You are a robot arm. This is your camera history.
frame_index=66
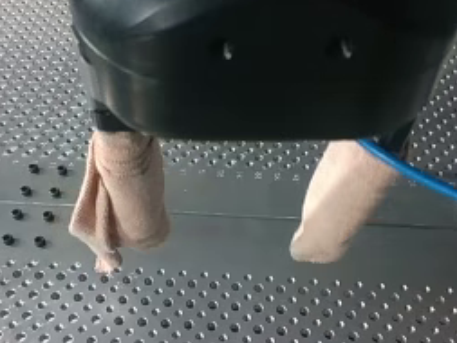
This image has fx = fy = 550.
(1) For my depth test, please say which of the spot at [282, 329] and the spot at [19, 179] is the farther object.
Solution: the spot at [19, 179]
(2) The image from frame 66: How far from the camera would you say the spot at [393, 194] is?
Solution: approx. 57.1 centimetres
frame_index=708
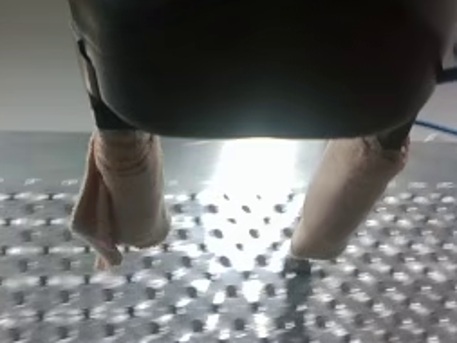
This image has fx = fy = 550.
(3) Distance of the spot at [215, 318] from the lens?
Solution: approx. 25.6 centimetres
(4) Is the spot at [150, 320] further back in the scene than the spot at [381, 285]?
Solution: no
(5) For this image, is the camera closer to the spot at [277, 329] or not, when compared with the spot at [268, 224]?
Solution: yes
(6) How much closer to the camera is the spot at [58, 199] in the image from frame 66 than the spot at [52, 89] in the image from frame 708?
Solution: 120.4 centimetres
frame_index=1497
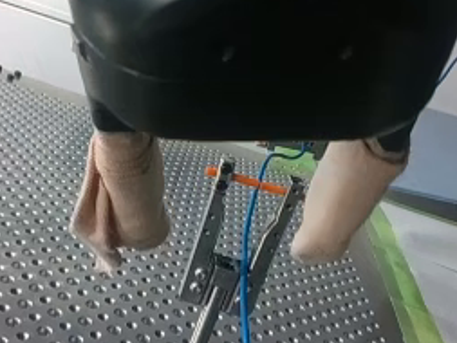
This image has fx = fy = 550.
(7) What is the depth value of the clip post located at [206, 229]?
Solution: approx. 21.4 centimetres
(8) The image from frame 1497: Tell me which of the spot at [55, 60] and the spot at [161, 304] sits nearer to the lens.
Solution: the spot at [161, 304]
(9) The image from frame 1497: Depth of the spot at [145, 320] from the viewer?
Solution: approx. 37.8 centimetres
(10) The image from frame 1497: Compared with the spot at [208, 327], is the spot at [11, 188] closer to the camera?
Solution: no
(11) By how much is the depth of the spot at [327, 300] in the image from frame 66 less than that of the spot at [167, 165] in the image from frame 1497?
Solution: 19.3 centimetres
